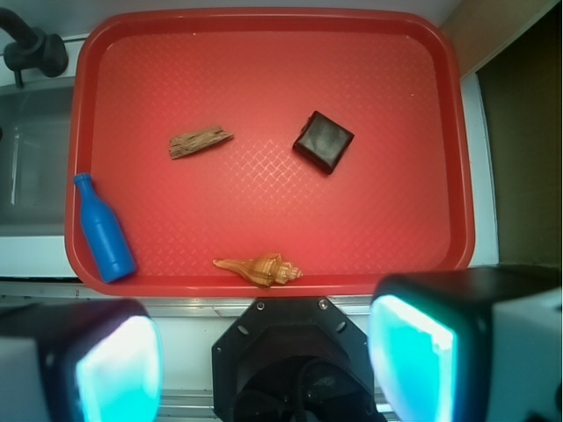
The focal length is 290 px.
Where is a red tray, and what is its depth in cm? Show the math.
Location: (263, 54)
Edges: (69, 153), (467, 153)
Apparent span = 467 - 69 = 398 px
Actual span: about 43.2 cm
Distance = focal length * actual span / apparent span = 290 * 43.2 / 398 = 31.5 cm
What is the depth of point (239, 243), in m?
0.306
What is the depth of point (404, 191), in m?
0.316
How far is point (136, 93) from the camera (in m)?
0.319
